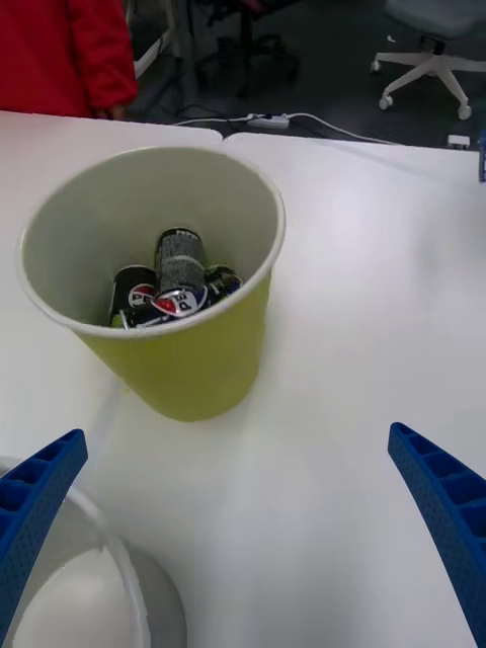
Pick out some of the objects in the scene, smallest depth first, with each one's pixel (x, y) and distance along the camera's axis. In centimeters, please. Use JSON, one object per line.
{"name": "black pepsi can", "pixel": [176, 304], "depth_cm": 33.5}
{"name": "yellow-green bucket", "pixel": [108, 217], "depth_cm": 38.0}
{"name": "black pepsi can", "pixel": [179, 256], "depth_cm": 38.0}
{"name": "black pepsi can", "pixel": [134, 286], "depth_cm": 38.2}
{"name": "white power strip", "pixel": [454, 141], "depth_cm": 202.7}
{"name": "white power strip", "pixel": [279, 122], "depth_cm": 219.0}
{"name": "black office chair", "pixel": [248, 47], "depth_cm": 247.2}

